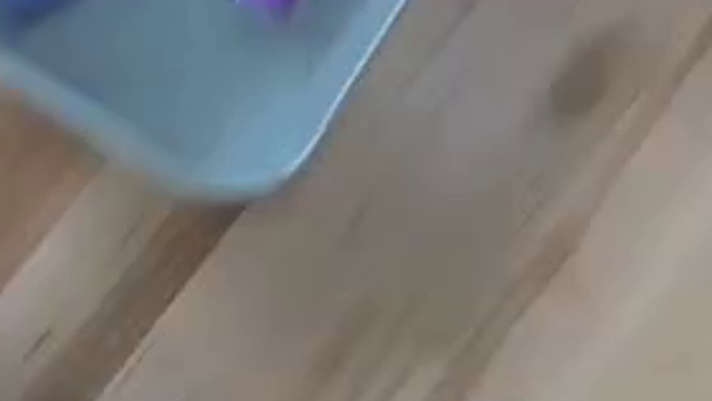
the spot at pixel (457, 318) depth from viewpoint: 28.5 centimeters
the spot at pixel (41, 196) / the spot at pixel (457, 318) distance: 14.3 centimeters
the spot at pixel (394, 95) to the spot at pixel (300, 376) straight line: 10.2 centimeters
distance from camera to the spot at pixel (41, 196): 27.8 centimeters
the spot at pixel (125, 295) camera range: 27.7 centimeters
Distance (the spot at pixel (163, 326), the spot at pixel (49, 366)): 3.8 centimeters
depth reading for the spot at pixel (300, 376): 27.9 centimeters
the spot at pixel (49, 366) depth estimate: 27.3 centimeters
